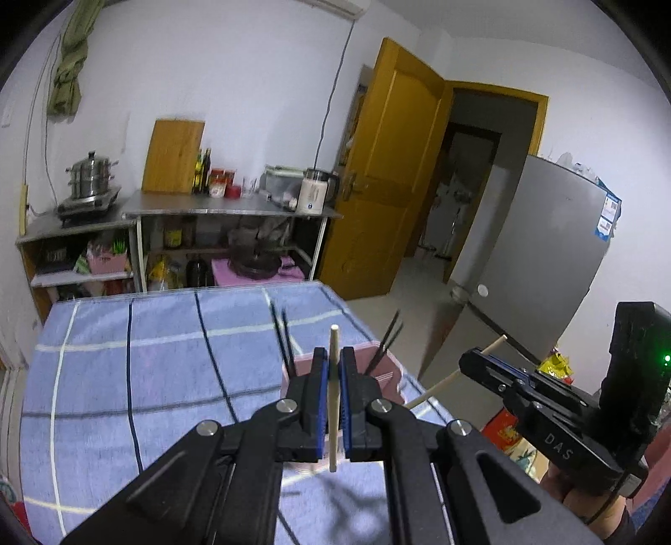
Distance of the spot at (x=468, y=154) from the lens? Approx. 274.8 cm
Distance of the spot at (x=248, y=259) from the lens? Approx. 142.7 cm
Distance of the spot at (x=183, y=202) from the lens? Approx. 108.8 cm
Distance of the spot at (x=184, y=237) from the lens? Approx. 133.2 cm
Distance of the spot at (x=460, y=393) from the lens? Approx. 118.0 cm
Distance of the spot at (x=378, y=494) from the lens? Approx. 27.0 cm
